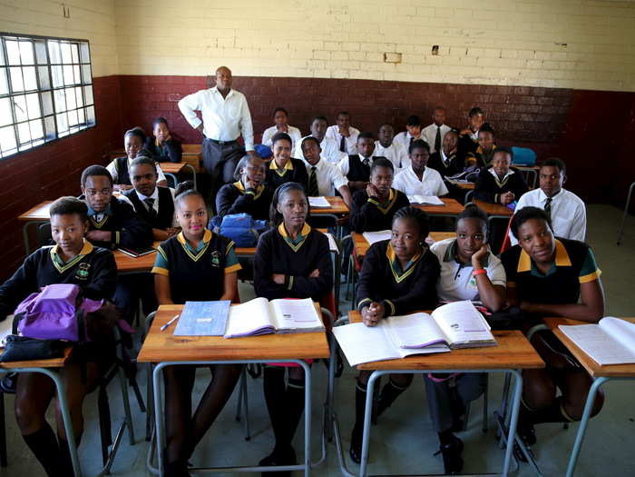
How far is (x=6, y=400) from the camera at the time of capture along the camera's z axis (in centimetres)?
271

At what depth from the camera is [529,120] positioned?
7.45 metres

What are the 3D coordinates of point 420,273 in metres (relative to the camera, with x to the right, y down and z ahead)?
(0.49, 0.17, 2.40)

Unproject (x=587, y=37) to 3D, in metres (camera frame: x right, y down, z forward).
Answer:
(3.82, -2.84, 7.10)

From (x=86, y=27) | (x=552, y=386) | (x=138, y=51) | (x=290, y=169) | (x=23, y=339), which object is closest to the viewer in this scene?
(x=23, y=339)

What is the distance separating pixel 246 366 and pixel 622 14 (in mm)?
7379

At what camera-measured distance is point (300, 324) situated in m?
2.05

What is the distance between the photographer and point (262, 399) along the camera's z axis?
2793 millimetres

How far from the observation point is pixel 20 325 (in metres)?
1.84

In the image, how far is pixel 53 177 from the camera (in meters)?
4.81

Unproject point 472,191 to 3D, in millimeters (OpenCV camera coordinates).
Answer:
(1471, -449, 4773)

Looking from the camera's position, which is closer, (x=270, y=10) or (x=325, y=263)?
(x=325, y=263)

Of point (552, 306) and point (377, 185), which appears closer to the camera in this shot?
point (552, 306)

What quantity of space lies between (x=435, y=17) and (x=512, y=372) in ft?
20.2

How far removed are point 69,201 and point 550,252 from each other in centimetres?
225

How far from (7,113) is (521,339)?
4143 mm

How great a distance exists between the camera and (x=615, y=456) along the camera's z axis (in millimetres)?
2467

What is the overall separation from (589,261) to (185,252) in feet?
6.38

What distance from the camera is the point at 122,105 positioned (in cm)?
698

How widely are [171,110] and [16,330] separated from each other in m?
5.69

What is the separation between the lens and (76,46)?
554 cm

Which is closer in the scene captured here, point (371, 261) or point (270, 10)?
point (371, 261)

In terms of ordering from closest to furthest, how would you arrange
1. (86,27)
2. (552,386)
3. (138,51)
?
1. (552,386)
2. (86,27)
3. (138,51)
